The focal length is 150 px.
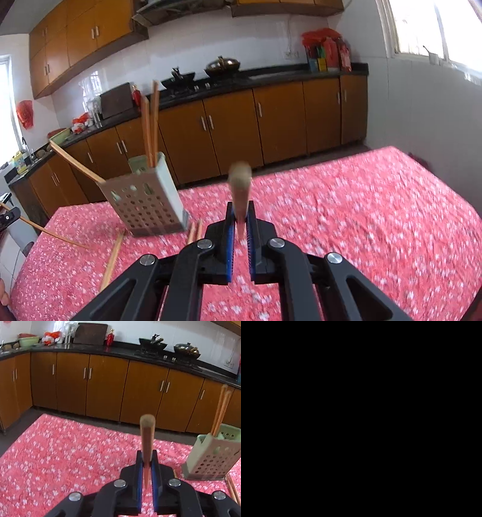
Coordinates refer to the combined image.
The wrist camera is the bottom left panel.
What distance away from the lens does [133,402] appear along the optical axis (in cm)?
148.4

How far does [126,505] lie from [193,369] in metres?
1.545

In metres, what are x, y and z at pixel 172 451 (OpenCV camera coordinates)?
(0.155, 0.100, 0.409)

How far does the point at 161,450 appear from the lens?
40.8 centimetres

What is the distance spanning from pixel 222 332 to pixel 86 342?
187.2 cm

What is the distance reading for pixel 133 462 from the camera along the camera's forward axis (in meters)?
0.362

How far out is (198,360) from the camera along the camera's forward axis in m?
1.647

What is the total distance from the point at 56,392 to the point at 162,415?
1.216 metres

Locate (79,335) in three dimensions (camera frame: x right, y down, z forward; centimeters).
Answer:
(-58.4, -108.5, 164.4)

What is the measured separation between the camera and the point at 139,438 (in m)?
0.446

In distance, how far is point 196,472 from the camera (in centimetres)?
30.7

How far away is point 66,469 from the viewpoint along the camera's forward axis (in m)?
0.311

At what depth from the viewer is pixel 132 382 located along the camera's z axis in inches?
54.16

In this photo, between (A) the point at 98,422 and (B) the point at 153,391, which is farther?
(A) the point at 98,422

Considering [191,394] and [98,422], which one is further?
[98,422]

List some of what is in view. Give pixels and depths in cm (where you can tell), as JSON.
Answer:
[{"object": "red blossom-print cloth", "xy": [52, 466], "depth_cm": 31.0}, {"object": "round-ended chopstick", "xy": [147, 435]}]

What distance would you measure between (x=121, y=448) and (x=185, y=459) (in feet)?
0.624

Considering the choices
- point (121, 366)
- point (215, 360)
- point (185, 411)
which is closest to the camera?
point (121, 366)
